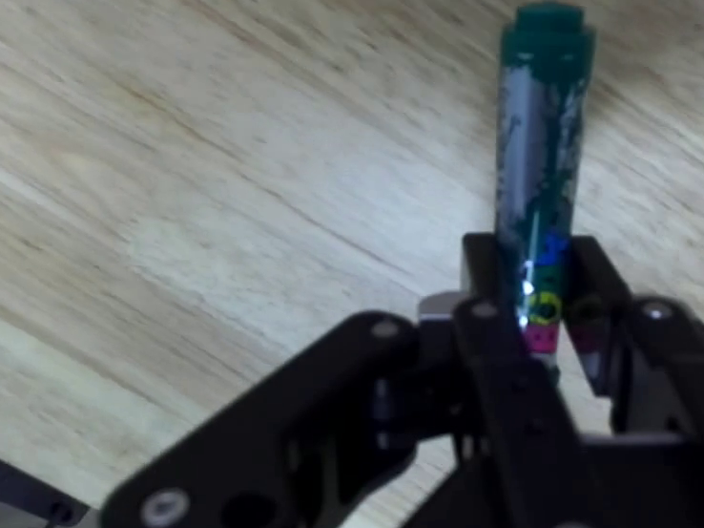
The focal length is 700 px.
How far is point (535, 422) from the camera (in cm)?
9.0
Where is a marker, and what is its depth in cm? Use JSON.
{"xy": [546, 37], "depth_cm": 13.5}
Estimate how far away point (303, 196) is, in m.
0.226
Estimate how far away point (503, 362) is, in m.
0.104
